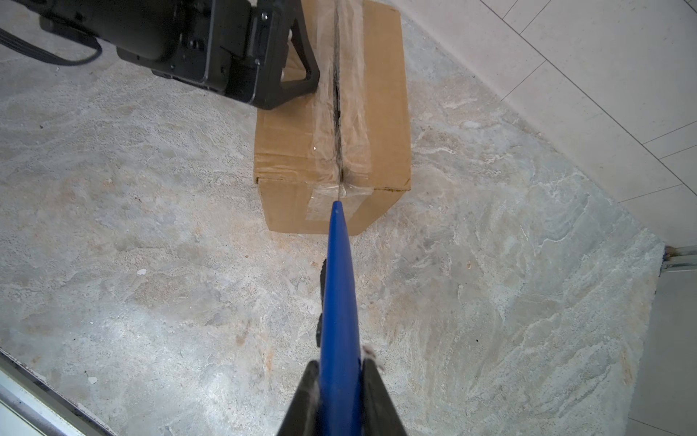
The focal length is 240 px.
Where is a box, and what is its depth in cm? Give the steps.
Location: (318, 158)
Endpoints: (257, 114), (408, 119)
Span in the image = √((408 - 257)² + (119 - 114)²) = 151 px
True span ≈ 12.4 cm
Depth = focal length × true span / span in the image = 240 × 12.4 / 151 = 19.7 cm
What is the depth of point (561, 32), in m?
0.379
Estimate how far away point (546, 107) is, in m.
0.458
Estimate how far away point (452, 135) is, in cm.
42.5
